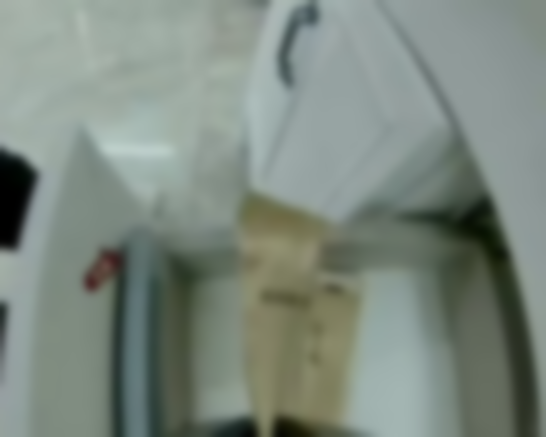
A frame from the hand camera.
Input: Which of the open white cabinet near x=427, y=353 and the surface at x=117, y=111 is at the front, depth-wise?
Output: the open white cabinet near x=427, y=353
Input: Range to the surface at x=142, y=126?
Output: around 0.995 m
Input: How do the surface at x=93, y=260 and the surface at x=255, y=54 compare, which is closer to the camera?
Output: the surface at x=93, y=260
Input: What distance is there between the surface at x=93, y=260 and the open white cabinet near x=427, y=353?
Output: around 0.226 m
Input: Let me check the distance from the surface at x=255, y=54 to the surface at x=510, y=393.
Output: around 1.491 m
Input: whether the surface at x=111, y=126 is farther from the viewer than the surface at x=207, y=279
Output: yes
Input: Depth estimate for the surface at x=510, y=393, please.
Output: around 0.119 m
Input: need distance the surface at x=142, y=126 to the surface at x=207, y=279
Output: around 0.984 m
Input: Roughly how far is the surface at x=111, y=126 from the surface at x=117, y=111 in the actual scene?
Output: around 0.084 m
